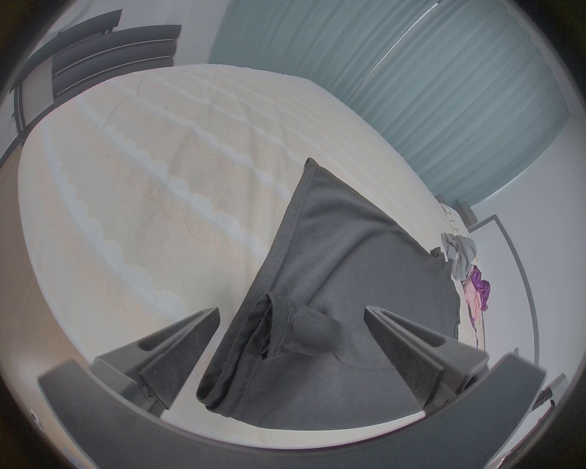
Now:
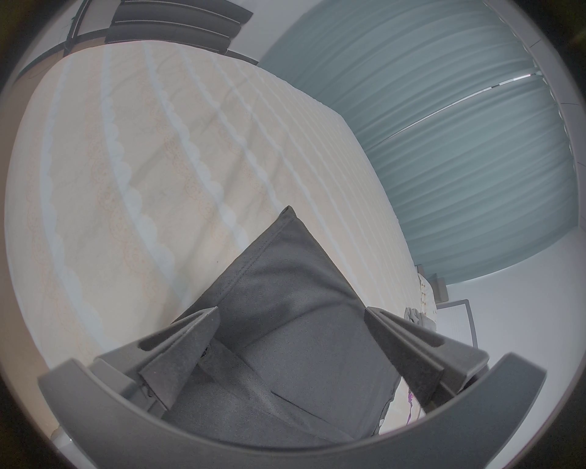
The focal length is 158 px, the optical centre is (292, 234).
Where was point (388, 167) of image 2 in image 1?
[375, 109]
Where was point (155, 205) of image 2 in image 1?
[201, 183]
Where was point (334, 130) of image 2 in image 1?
[310, 93]
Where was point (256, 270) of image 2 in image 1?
[308, 212]
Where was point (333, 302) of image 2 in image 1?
[379, 230]
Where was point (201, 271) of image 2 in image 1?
[264, 224]
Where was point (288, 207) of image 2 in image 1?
[309, 158]
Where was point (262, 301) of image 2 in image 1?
[323, 236]
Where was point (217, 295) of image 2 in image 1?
[286, 239]
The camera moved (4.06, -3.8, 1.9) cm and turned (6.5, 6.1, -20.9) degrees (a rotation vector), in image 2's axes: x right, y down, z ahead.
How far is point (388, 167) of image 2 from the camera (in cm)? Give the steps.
Same point in image 1: (375, 109)
Lens distortion: too large to triangulate
Estimated depth ≈ 122.6 cm
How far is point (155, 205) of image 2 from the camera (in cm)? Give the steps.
Same point in image 1: (201, 183)
Lens distortion: too large to triangulate
Estimated depth ≈ 11.1 cm
